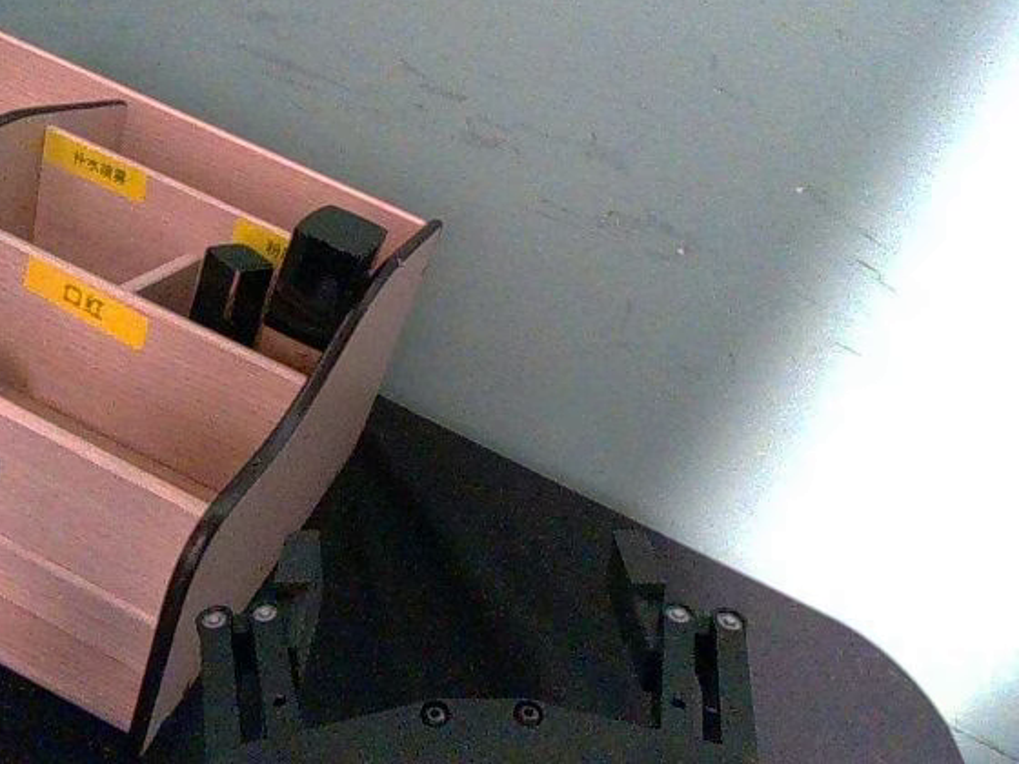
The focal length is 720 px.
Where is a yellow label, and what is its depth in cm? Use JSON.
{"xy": [50, 282], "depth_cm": 25.2}
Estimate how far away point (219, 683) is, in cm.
12.4
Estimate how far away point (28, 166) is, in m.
0.30
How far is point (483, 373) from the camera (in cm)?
43.6
